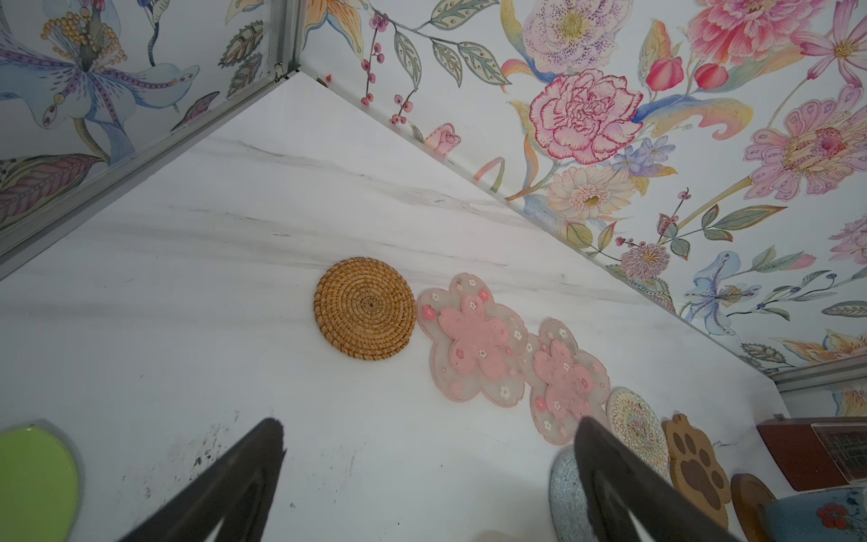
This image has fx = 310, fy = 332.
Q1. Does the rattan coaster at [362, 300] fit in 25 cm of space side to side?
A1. Yes

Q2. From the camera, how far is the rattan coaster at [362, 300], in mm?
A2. Roughly 316 mm

